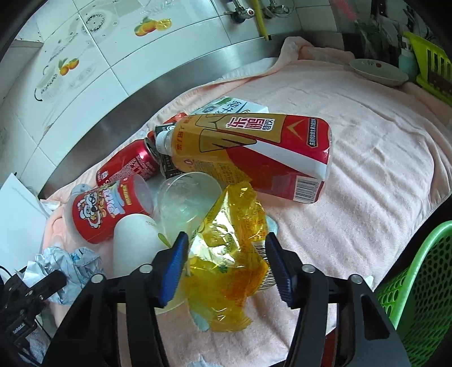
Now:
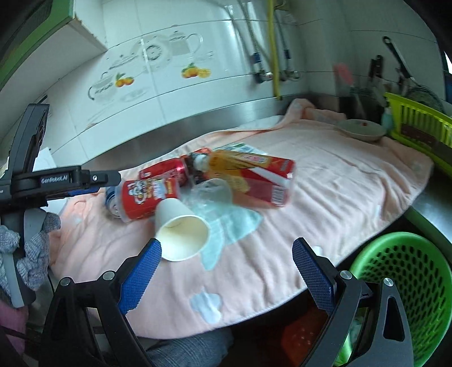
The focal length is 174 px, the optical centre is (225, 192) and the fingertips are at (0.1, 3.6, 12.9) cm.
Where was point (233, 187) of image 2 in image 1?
[221, 180]
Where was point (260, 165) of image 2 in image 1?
[264, 137]
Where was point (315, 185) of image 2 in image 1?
[352, 155]
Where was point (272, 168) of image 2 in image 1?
[289, 142]
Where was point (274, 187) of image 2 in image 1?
[300, 178]
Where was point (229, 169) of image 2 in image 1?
[206, 151]
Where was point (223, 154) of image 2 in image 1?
[193, 124]
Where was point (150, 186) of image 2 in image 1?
[102, 199]
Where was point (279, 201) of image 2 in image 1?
[308, 199]
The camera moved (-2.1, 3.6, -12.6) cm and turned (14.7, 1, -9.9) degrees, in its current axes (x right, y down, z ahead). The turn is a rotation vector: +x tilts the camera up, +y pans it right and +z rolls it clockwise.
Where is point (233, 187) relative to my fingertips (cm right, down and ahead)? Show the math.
In image 1: (221, 180)
Lens distortion: small
Without the rotation = (221, 180) rotated by (-14.7, -1, 9.9) degrees = (216, 224)
Shift in y = 224 - 187 = 37 px
Pixels from centre = 224 - 192 = 32 px
Depth = (focal length × move down - pixels from centre × move ahead) / shift = (174 × 3.6 - 32 × (-12.6)) / 37 = (626.4 - (-403.2)) / 37 = 1029.6 / 37 = 27.8 cm
Right of the camera = (x - centre x) × depth / focal length = (233 - 225) × 27.8 / 174 = 1.3 cm
Down from the camera = (y - centre y) × depth / focal length = (187 - 192) × 27.8 / 174 = -0.8 cm
Offset = (right, down, depth) - fingertips = (1.3, -0.8, 27.8) - (0.1, 3.6, 12.9) = (1.2, -4.4, 14.9) cm
Is that point where the fingertips would close? no
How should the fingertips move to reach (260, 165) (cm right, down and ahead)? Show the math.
In image 1: (264, 137)
Lens distortion: small
Without the rotation = (264, 137) rotated by (-14.7, -1, 9.9) degrees = (264, 190)
Shift in y = 190 - 165 = 25 px
Pixels from centre = 190 - 192 = -2 px
Depth = (focal length × move down - pixels from centre × move ahead) / shift = (174 × 3.6 - (-2) × (-12.6)) / 25 = (626.4 - 25.2) / 25 = 601.2 / 25 = 24.0 cm
Right of the camera = (x - centre x) × depth / focal length = (260 - 225) × 24.0 / 174 = 4.8 cm
Down from the camera = (y - centre y) × depth / focal length = (165 - 192) × 24.0 / 174 = -3.7 cm
Offset = (right, down, depth) - fingertips = (4.8, -3.7, 24.0) - (0.1, 3.6, 12.9) = (4.7, -7.3, 11.1) cm
Is that point where the fingertips would close? no
